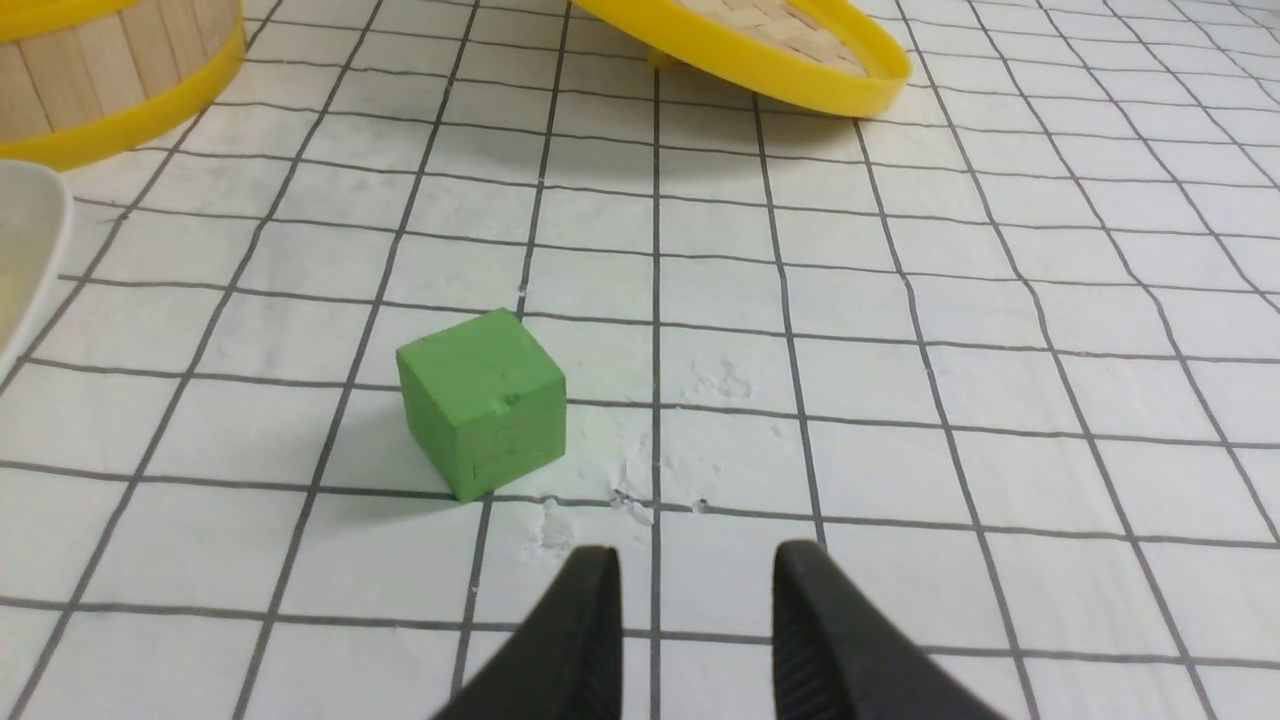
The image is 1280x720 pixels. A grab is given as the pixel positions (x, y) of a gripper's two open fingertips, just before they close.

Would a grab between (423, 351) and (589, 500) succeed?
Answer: Yes

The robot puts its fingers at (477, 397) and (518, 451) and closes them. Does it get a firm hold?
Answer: No

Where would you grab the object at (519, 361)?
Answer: [[393, 470], [568, 391]]

